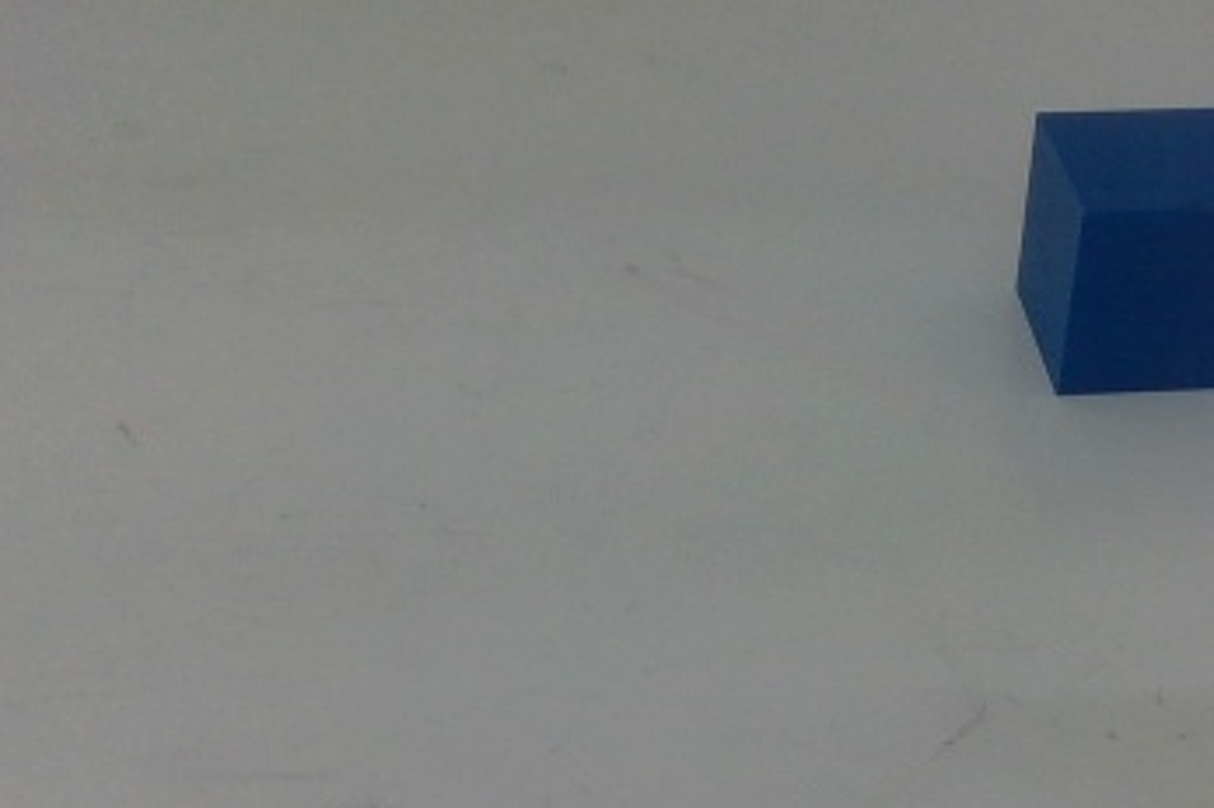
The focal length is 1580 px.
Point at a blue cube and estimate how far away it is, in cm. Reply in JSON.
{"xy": [1156, 246], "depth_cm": 35.7}
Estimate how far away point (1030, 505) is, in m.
0.35
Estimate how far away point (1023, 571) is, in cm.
33.6
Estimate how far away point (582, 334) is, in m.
0.40
